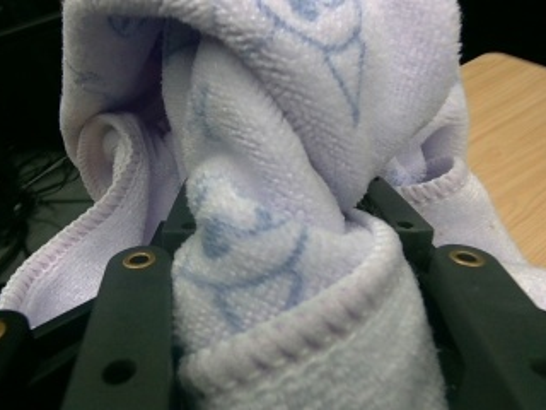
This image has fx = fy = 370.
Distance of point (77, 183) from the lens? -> 1.577 m
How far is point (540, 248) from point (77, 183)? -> 1.642 m
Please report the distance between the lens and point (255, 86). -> 0.067 m
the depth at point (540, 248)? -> 0.400 m
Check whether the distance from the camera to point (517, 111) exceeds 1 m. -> no
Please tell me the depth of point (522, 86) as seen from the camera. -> 0.610 m
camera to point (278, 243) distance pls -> 0.065 m
